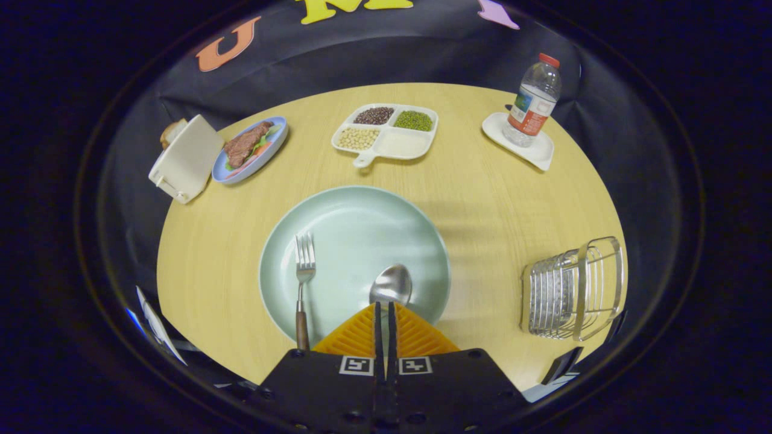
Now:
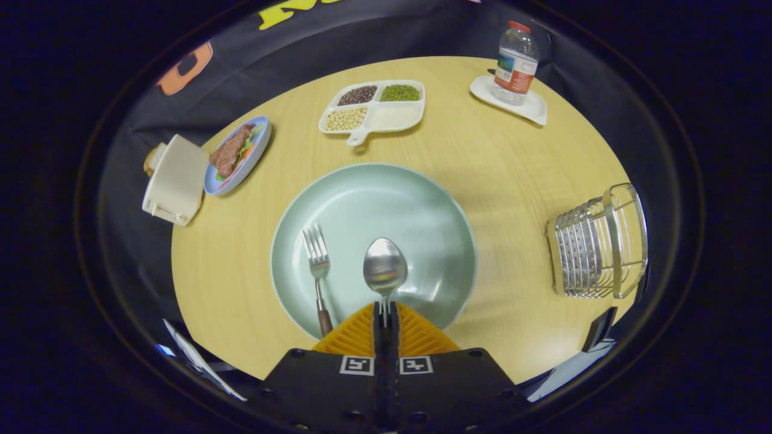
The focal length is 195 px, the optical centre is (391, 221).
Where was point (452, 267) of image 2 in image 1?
[425, 297]
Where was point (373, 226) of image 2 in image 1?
[361, 245]
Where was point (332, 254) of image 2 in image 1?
[319, 263]
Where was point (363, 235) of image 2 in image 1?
[350, 251]
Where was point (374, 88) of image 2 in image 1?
[391, 111]
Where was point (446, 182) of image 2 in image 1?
[437, 215]
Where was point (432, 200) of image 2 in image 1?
[420, 231]
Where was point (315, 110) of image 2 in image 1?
[332, 121]
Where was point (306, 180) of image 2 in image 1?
[309, 190]
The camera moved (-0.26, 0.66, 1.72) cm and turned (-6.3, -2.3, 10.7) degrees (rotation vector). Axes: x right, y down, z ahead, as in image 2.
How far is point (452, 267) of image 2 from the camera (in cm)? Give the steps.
Match in image 1: (425, 297)
Lens distortion: too large to triangulate
Depth by eye ≈ 17.0 cm
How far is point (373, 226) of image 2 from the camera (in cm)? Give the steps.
Match in image 1: (361, 245)
Lens distortion: small
Without the rotation = (361, 245) rotated by (6.3, 2.3, -10.7) degrees = (372, 228)
Disparity in y = 228 - 226 = 2 px, too small to triangulate
Depth by eye ≈ 19.9 cm
